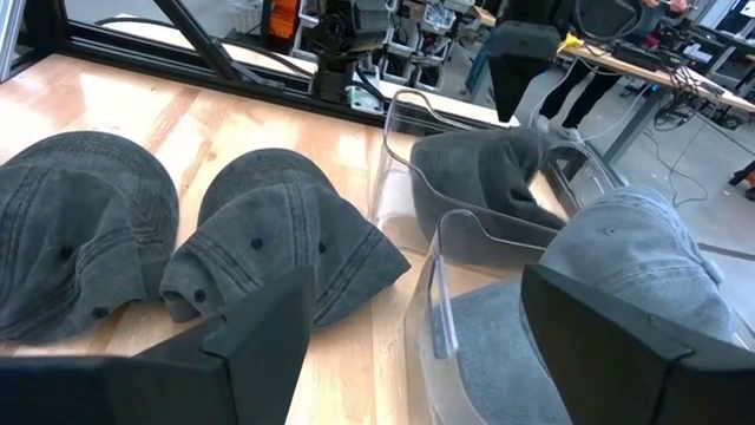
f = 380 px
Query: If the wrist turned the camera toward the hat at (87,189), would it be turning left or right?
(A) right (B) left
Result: B
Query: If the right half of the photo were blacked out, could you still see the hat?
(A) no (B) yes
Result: B
